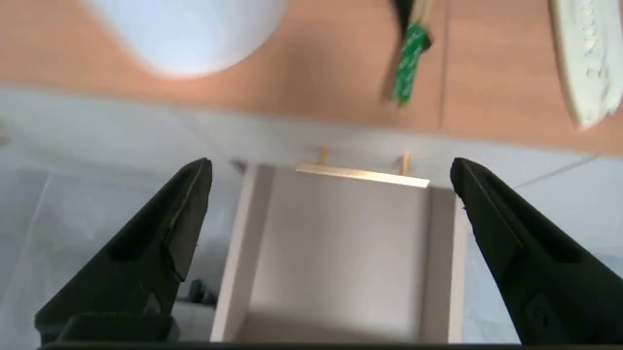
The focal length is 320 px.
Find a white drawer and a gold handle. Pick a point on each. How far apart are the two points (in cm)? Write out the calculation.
White drawer: pixel (347, 256), depth ≈ 63.4 cm
Gold handle: pixel (318, 168), depth ≈ 38.5 cm
Gap across the image ≈ 18.1 cm
Depth gap = 63.4 - 38.5 = 24.9 cm
Straight-line distance = sqrt(gap across the image^2 + depth gap^2) = sqrt(18.1^2 + 24.9^2) = 30.8 cm
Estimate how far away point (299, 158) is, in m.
0.382
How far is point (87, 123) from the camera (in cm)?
37.2
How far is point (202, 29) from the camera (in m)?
0.223
